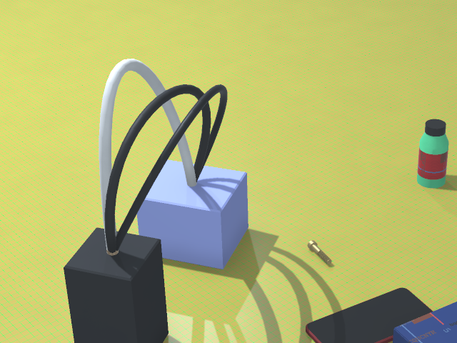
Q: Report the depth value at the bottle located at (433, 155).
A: Approximately 149 cm.
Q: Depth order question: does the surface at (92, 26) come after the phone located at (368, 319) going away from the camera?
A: Yep.
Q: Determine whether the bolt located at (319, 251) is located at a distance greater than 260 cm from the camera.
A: Nope.
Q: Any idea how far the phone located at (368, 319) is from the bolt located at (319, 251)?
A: Approximately 15 cm.
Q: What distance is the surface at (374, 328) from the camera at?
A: Approximately 124 cm.
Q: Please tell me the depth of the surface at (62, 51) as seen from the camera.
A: Approximately 199 cm.
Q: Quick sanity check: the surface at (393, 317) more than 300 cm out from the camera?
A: Nope.
